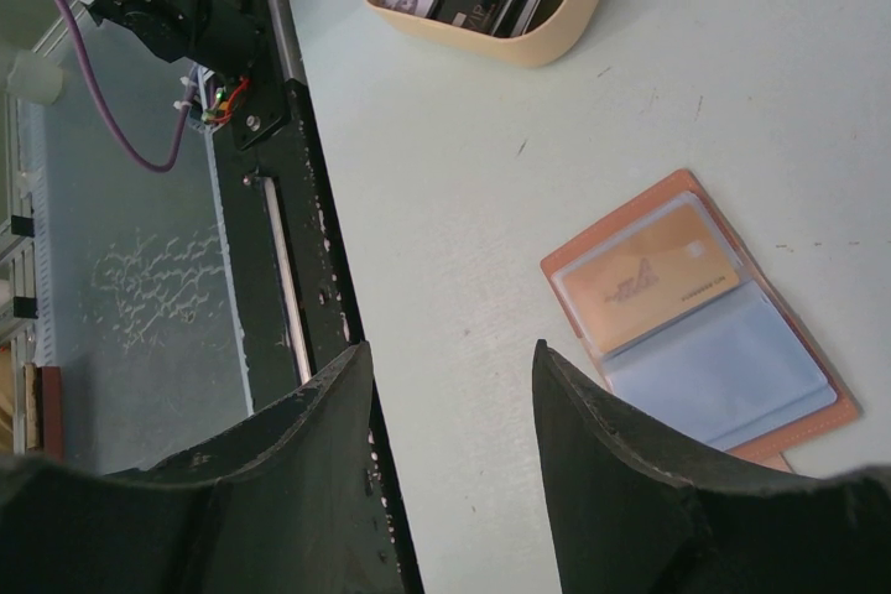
> Jaw opening for the card near (657, 271)?
about 58 mm
> Work out how far the card near (657, 271) is from the camera's viewpoint.
about 305 mm
> What's the biggest dimension of the card near (657, 271)?
about 90 mm
